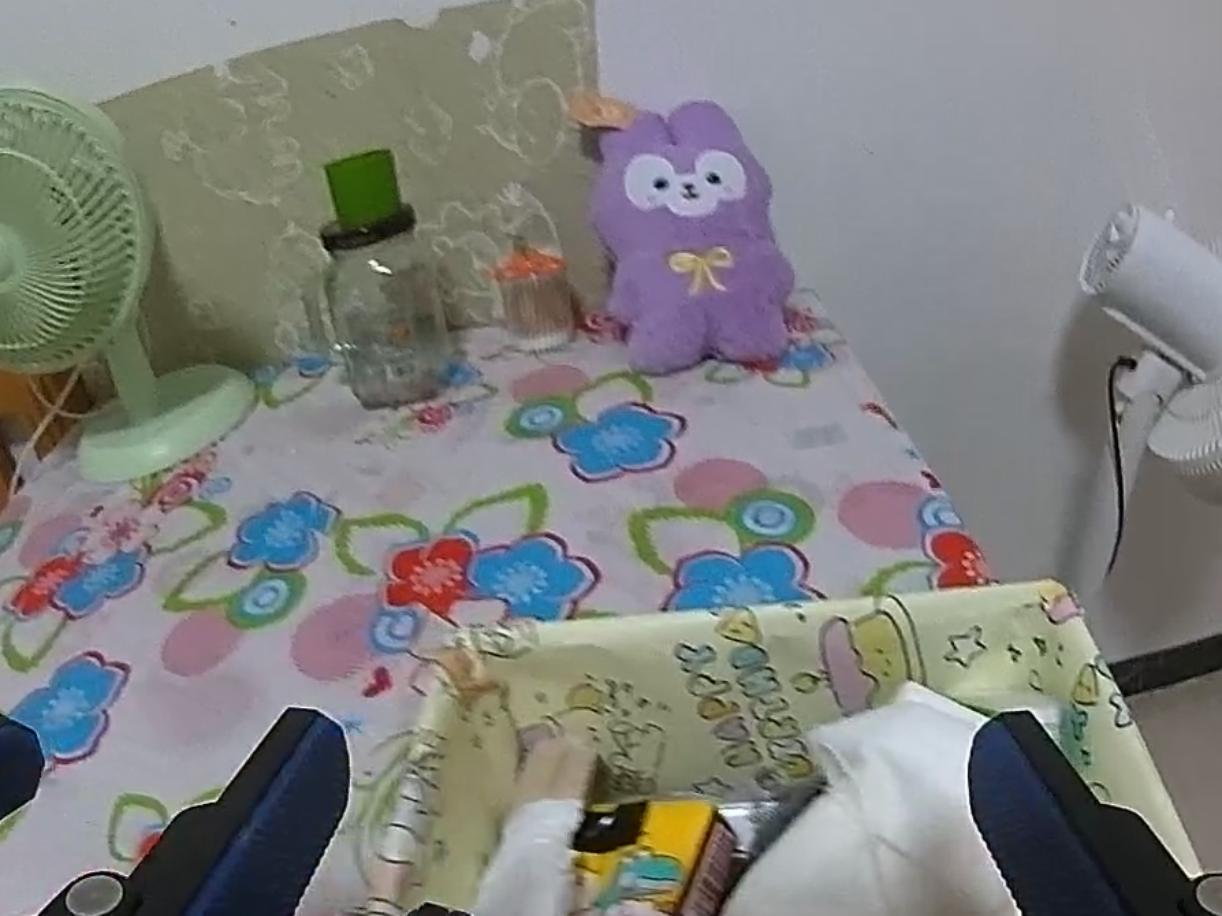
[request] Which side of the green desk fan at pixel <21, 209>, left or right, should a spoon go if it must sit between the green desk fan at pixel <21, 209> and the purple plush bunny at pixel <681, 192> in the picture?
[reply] right
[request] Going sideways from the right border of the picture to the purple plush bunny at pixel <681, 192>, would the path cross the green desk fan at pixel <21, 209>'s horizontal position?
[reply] no
